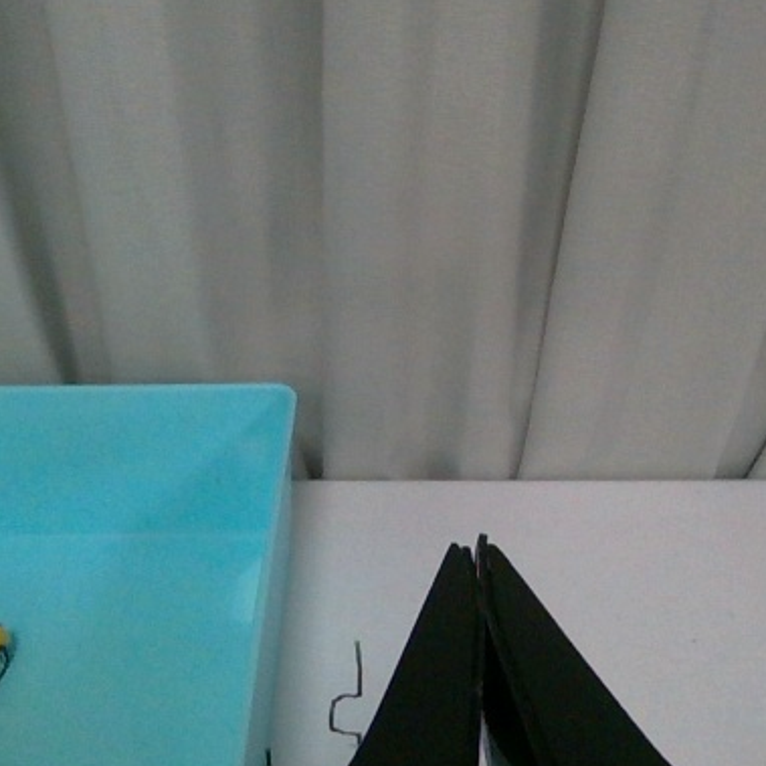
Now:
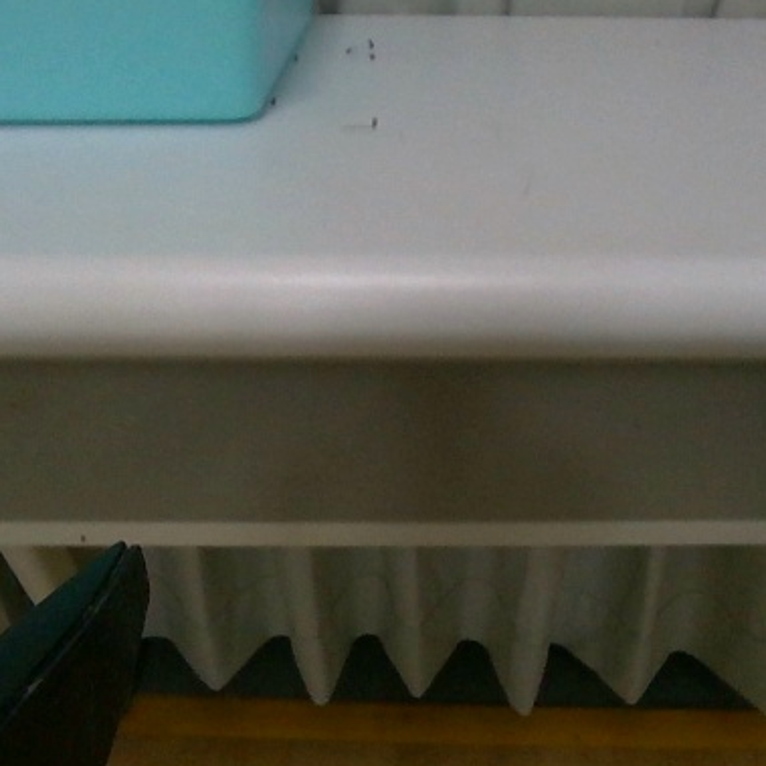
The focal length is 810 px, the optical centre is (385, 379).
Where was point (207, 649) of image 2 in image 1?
hidden
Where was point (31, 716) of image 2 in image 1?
on the gripper
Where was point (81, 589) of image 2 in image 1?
on the gripper
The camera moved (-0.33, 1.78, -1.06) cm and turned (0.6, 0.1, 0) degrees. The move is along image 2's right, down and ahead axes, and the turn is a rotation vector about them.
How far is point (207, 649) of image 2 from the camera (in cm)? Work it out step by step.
In image 1: hidden, so can't triangulate
Depth ≈ 84.2 cm
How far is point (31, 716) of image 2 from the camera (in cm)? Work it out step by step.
In image 1: it moves with the camera, so can't triangulate
Depth ≈ 7.3 cm
